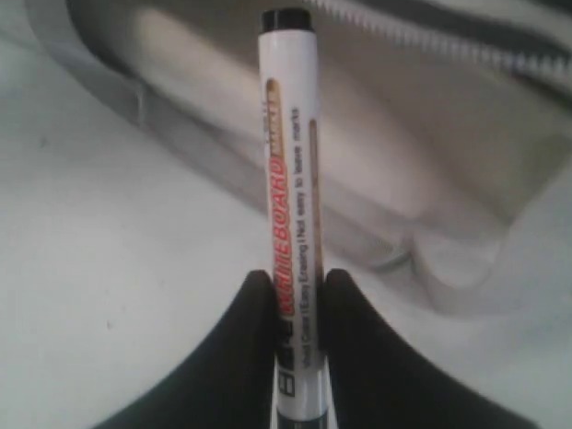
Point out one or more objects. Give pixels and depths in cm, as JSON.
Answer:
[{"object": "white marker", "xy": [292, 189], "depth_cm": 10.1}]

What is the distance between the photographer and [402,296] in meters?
0.24

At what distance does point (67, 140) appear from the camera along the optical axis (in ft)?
0.77

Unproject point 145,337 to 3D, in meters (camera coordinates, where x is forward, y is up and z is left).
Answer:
(0.222, -0.059, 0.068)

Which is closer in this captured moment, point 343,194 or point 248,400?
point 248,400

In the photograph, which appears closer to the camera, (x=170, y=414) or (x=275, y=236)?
(x=170, y=414)

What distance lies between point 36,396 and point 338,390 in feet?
0.59

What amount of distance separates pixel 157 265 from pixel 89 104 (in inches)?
3.67

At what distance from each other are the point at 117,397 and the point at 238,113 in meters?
0.14

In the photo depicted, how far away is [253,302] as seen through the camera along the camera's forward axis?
0.10 metres

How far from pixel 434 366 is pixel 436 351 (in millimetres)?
175

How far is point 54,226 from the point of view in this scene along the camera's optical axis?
22.6 cm

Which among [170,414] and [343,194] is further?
[343,194]

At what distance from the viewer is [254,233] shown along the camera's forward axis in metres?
0.24

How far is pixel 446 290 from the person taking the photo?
0.23 metres

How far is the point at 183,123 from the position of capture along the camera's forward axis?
0.741 feet

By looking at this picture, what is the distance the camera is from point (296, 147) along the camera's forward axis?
10.0 cm

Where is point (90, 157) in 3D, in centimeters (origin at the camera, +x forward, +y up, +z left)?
(23.4, 2.9, 10.1)
